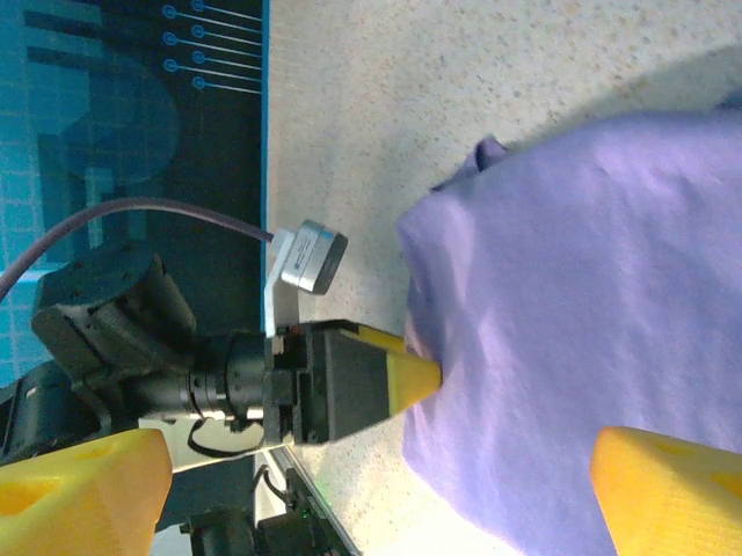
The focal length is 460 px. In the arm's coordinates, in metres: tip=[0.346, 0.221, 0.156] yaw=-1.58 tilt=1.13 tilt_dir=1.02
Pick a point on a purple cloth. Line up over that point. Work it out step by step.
Purple cloth: at (575, 261)
Going straight down, the gripper lands at: (700, 384)
Gap right in the picture ~ -0.043 m
Gap up in the picture ~ 0.045 m
Picture right, in the arm's axes = (cos(yaw), sin(yaw)) = (cos(-1.58), sin(-1.58)) = (-0.009, -1.000)
Picture up, in the arm's axes = (-sin(yaw), cos(yaw)) = (1.000, -0.009)
Move = gap right * picture right + gap up * picture up = -0.043 * (-0.009, -1.000) + 0.045 * (1.000, -0.009) = (0.045, 0.043) m
Goal = tip + move = (0.346, 0.221) + (0.045, 0.043) = (0.391, 0.264) m
Distance to move = sqrt(0.045**2 + 0.043**2) = 0.062 m
Lined up before the move (within 0.02 m)? 0.062 >= 0.02, so no
